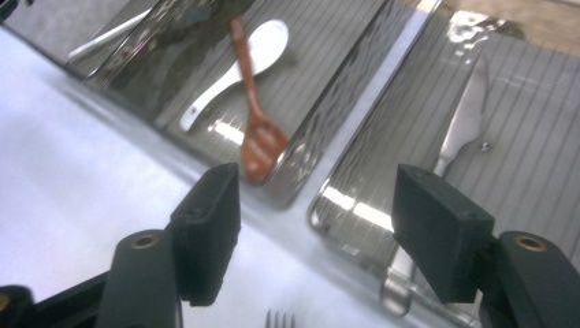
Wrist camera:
depth of the knife at <464, 123>
Measure in cm.
About 23.9 cm.
How far does the knife at <464, 123> sit from the point at <222, 49>? Measure in cm.
roughly 23.8 cm
Depth reading at the point at <264, 55>? Measure in cm.
About 27.8 cm.
what depth is the point at <229, 97> at
Measure in cm.
28.4 cm, roughly.
Quick one: depth of the point at <279, 49>? Measure in cm.
Looks like 27.3 cm.
What's the camera depth reading for the point at <222, 49>? Measure in cm.
That's 30.7 cm.
I want to know how far the point at <387, 66> is from the camera. Measure in cm.
Around 26.8 cm.
distance camera the point at <130, 133>
Measure in cm.
The point at <130, 133> sits about 29.5 cm away.
